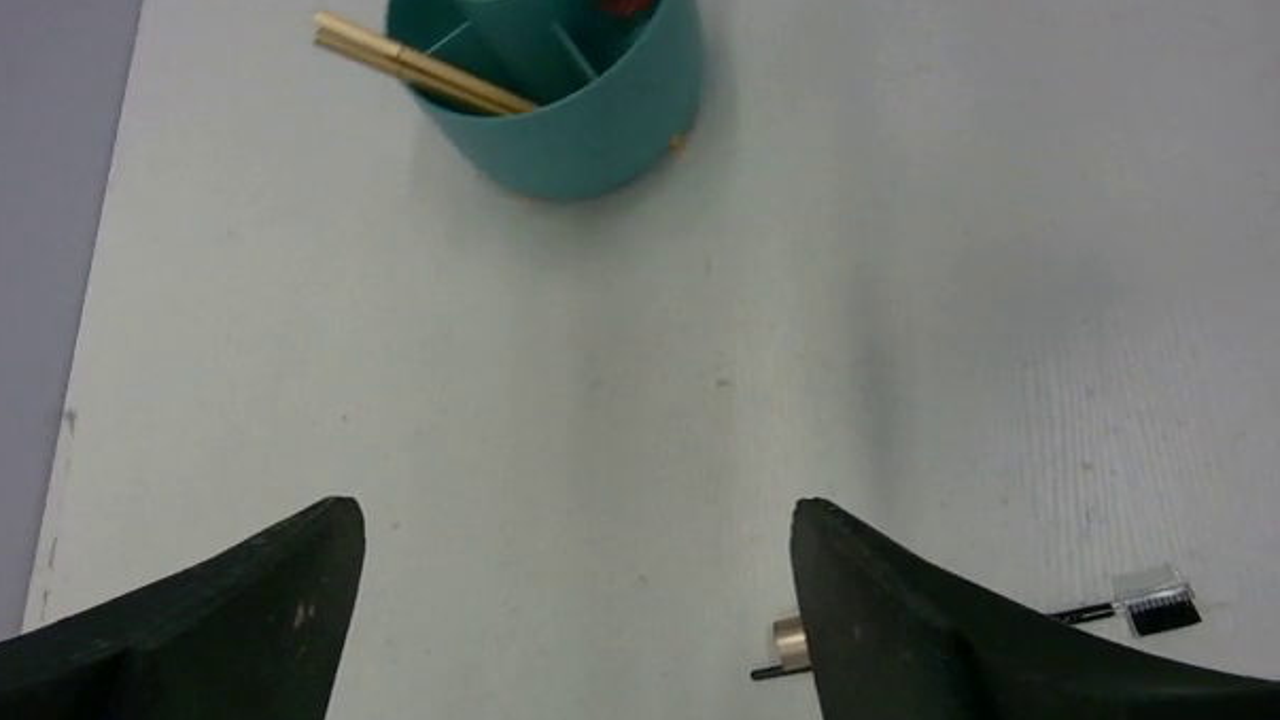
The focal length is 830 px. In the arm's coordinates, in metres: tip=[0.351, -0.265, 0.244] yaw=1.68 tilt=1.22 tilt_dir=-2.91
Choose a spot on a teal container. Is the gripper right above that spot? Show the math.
Teal container: at (612, 83)
Where the gripper would land: (775, 622)
Offset right in the image ≈ -0.041 m
Offset up in the image ≈ 0.225 m
Image right, in the arm's axes = (cos(yaw), sin(yaw)) = (cos(1.68), sin(1.68)) = (-0.109, 0.994)
Image up, in the arm's axes = (-sin(yaw), cos(yaw)) = (-0.994, -0.109)
Move = offset right × image right + offset up × image up = -0.041 × (-0.109, 0.994) + 0.225 × (-0.994, -0.109) = (-0.219, -0.065) m
Goal = tip + move = (0.351, -0.265) + (-0.219, -0.065) = (0.132, -0.330) m
Length of the move = √((-0.219)² + (-0.065)²) = 0.228 m
Lined up (within 0.02 m)? 0.228 ≥ 0.02, so no
